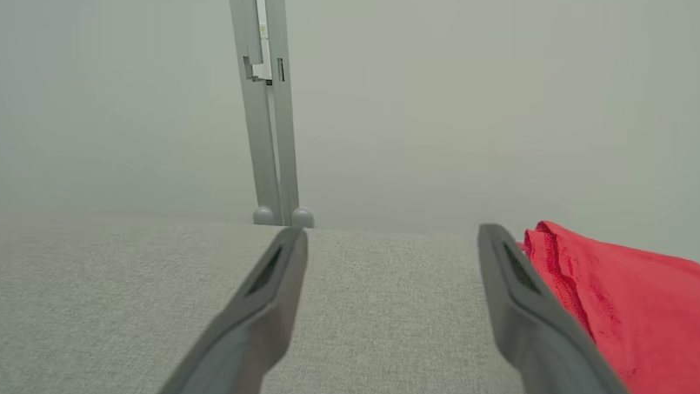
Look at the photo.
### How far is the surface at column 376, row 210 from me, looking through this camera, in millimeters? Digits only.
780

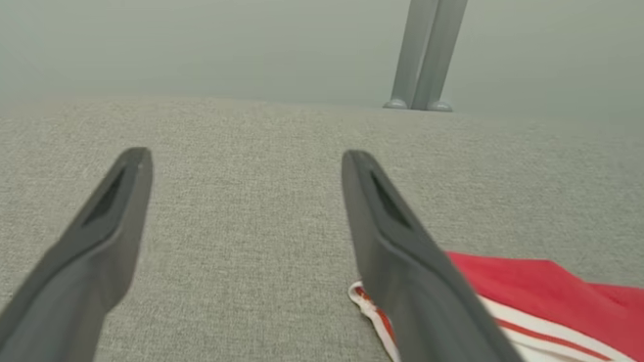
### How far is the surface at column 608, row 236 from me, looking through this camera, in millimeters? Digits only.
322

